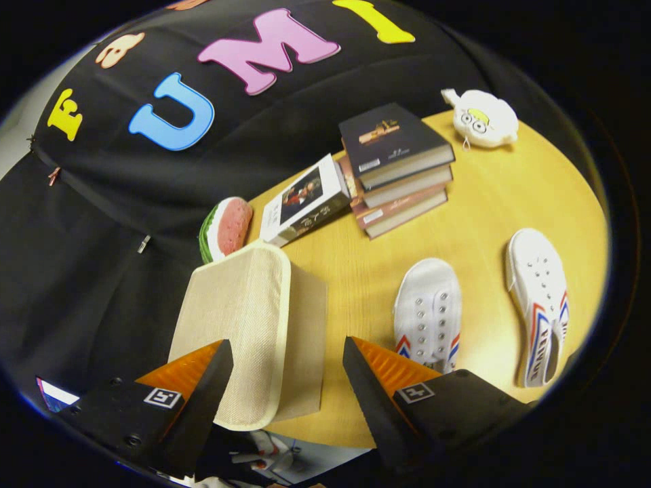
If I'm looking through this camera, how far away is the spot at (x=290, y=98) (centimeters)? 55.7cm
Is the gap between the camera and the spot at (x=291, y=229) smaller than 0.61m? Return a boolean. true
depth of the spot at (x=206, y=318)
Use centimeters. 24.0cm
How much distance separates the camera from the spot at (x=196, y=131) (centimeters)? 59.6cm
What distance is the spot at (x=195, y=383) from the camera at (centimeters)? 7.2cm
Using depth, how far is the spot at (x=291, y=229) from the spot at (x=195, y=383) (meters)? 0.428m
